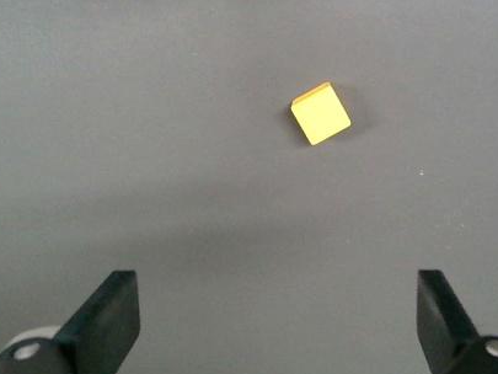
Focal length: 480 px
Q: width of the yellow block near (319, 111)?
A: Approximately 4.8 cm.
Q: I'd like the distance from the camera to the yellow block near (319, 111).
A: Approximately 52.3 cm.
